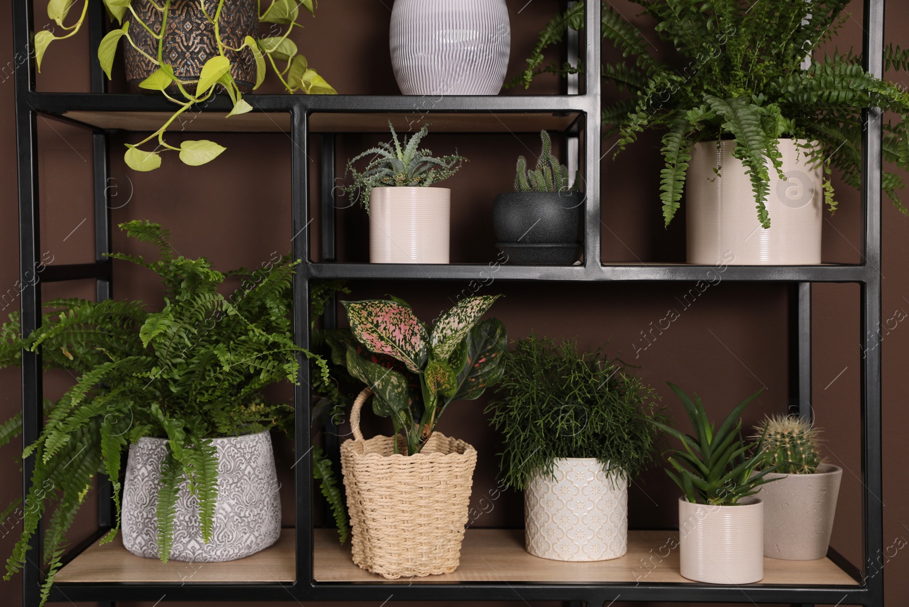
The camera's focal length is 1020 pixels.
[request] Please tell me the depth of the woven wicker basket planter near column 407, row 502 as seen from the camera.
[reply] 1.23 metres
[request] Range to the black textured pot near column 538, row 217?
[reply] 1.24 metres
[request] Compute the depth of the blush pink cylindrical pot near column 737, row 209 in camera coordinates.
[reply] 1.22 metres
